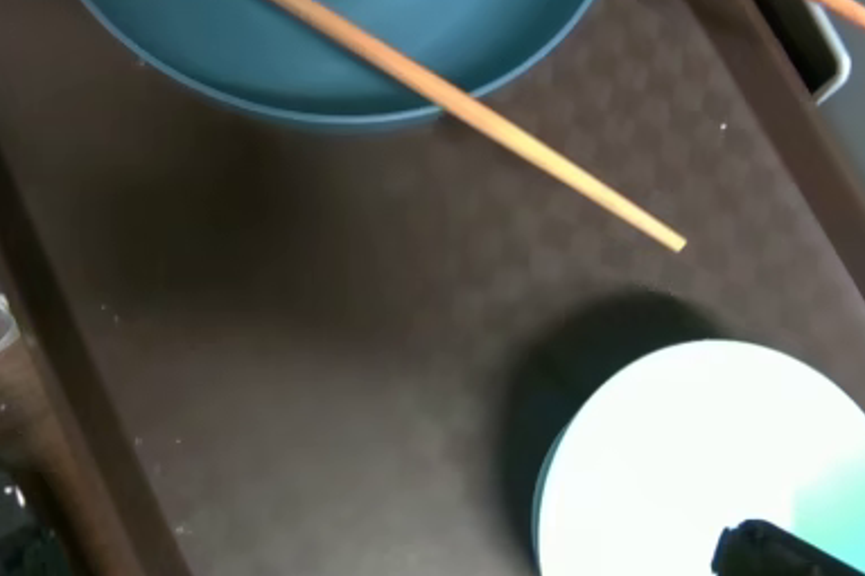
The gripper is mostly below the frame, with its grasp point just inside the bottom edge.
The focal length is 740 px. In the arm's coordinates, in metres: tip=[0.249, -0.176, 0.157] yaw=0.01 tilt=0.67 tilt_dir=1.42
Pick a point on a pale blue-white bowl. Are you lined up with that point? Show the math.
Pale blue-white bowl: pixel (717, 439)
Where the gripper would land if it went straight down: (326, 496)
Gap right in the picture: about 0.142 m
Gap up in the picture: about 0.020 m
Picture right, in the arm's axes = (cos(yaw), sin(yaw)) = (cos(0.01), sin(0.01)) = (1.000, 0.010)
Picture up, in the arm's axes = (-sin(yaw), cos(yaw)) = (-0.010, 1.000)
Move = gap right * picture right + gap up * picture up = 0.142 * (1.000, 0.010) + 0.020 * (-0.010, 1.000) = (0.142, 0.021) m
Goal = tip + move = (0.249, -0.176) + (0.142, 0.021) = (0.391, -0.155) m
Distance to move = sqrt(0.142^2 + 0.021^2) = 0.144 m
Lined up (within 0.02 m)? 0.144 >= 0.02, so no
